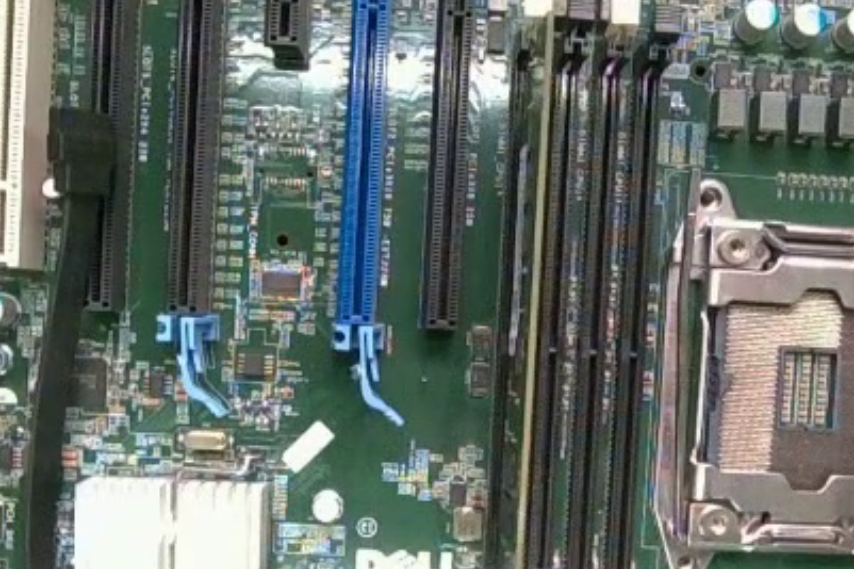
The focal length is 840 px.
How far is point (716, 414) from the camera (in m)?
0.21
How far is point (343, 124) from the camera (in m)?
0.21
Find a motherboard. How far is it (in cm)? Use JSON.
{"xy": [616, 203], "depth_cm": 21.2}
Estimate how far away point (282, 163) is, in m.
0.21
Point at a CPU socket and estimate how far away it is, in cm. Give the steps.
Location: (799, 437)
Edge pixels: (798, 550), (808, 226)
Size in pixels = sqrt((808 - 798)**2 + (550 - 226)**2) = 324 px
Physical size ~ 8.3 cm
Distance from the camera = focal length * physical size / size in pixels = 840 * 8.3 / 324 = 21.5 cm
